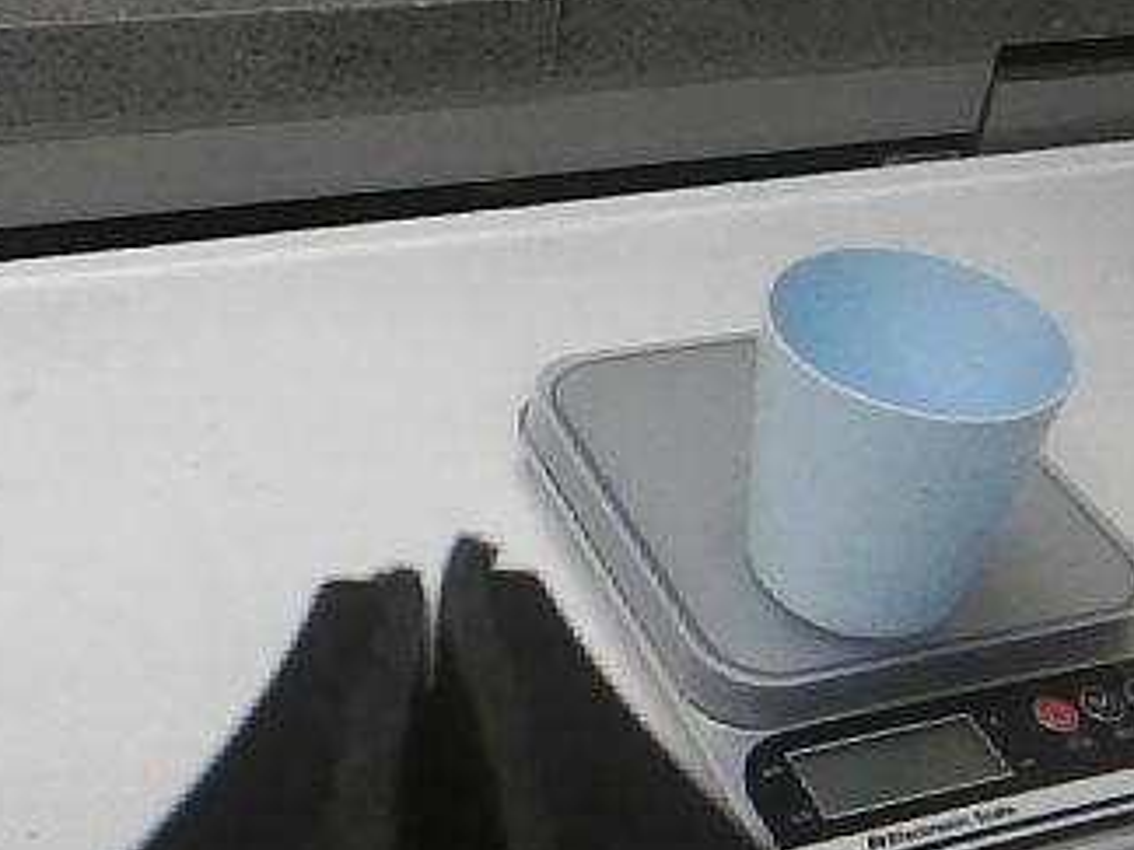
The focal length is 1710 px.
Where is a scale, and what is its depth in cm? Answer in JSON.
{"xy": [1034, 753], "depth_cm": 44.5}
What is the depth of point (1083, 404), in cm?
61.4
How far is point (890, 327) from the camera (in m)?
0.462
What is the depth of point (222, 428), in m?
0.569
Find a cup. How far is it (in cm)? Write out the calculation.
Position in the image: (918, 376)
Endpoints: (792, 609), (955, 264)
Size in pixels = sqrt((955 - 792)**2 + (609 - 264)**2) = 382 px
Actual size ~ 10.1 cm
Depth = focal length * actual size / size in pixels = 1710 * 10.1 / 382 = 45.2 cm
